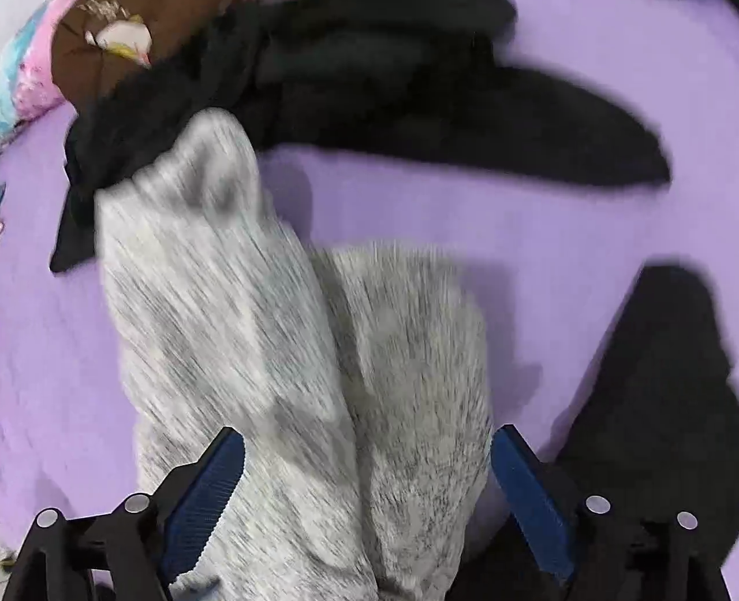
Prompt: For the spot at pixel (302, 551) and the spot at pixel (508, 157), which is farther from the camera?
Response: The spot at pixel (508, 157).

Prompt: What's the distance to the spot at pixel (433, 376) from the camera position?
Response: 0.183 m.

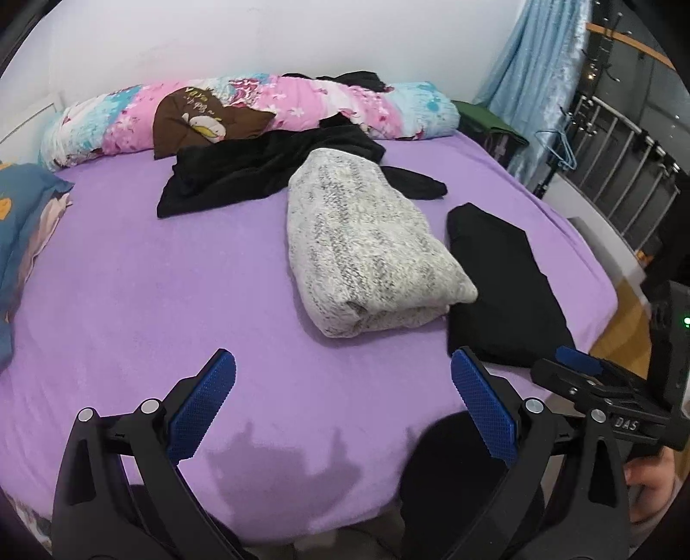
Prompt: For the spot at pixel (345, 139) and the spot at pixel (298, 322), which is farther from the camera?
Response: The spot at pixel (345, 139).

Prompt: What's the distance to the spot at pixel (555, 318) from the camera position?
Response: 0.399 m.

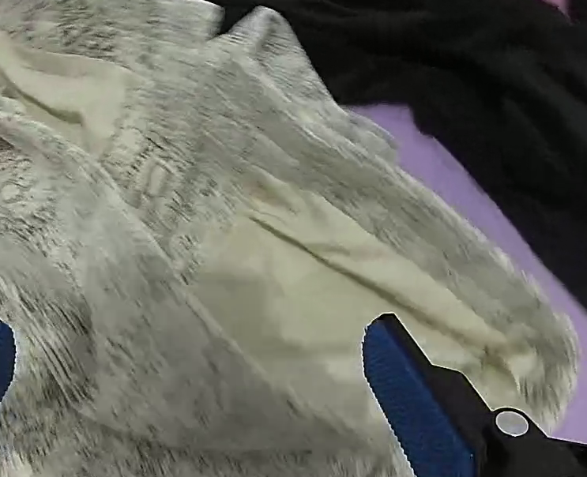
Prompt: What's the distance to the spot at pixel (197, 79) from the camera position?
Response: 0.273 m.

